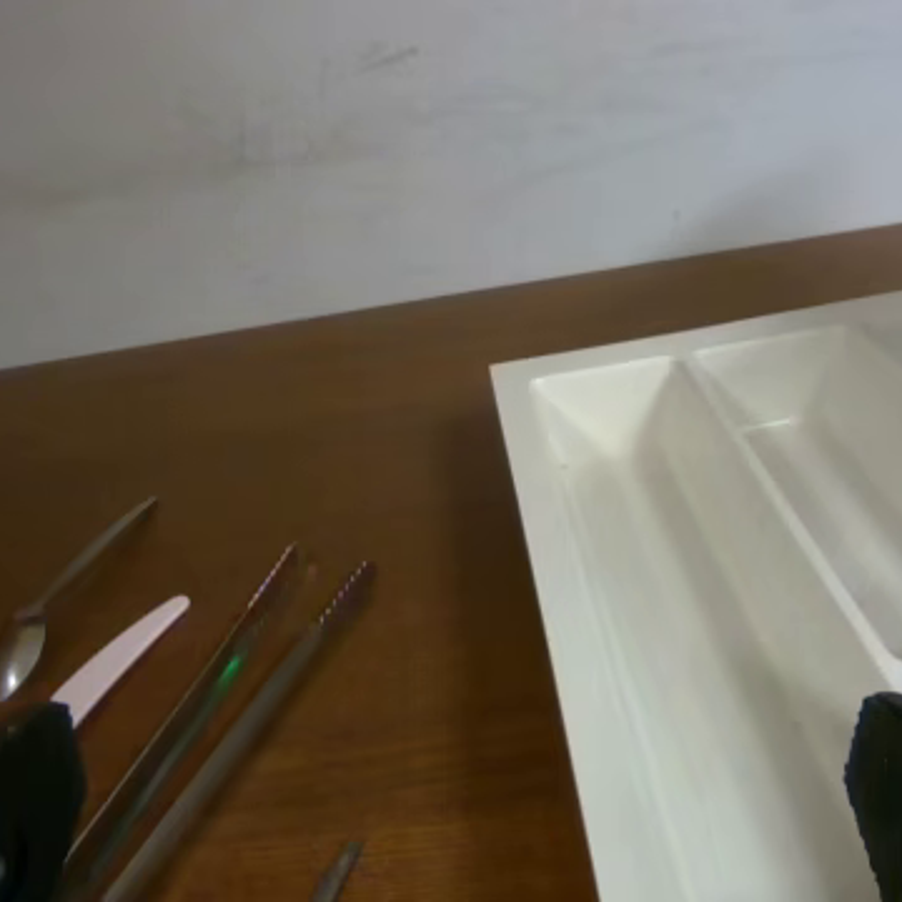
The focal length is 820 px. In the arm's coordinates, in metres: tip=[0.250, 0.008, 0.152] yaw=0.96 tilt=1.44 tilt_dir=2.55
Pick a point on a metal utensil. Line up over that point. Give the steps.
Metal utensil: at (21, 642)
Spot straight below the gripper: below the picture
Error right in the picture ≈ -0.227 m
Error up in the picture ≈ 0.192 m
Picture right, in the arm's axes = (cos(yaw), sin(yaw)) = (cos(0.96), sin(0.96)) = (0.574, 0.819)
Picture up, in the arm's axes = (-sin(yaw), cos(yaw)) = (-0.819, 0.574)
Move = error right * picture right + error up * picture up = -0.227 * (0.574, 0.819) + 0.192 * (-0.819, 0.574) = (-0.288, -0.076) m
Goal = tip + move = (0.250, 0.008) + (-0.288, -0.076) = (-0.038, -0.068) m
Length of the move = sqrt((-0.288)^2 + (-0.076)^2) = 0.298 m
Lined up before the move (within 0.02 m)? 0.298 >= 0.02, so no
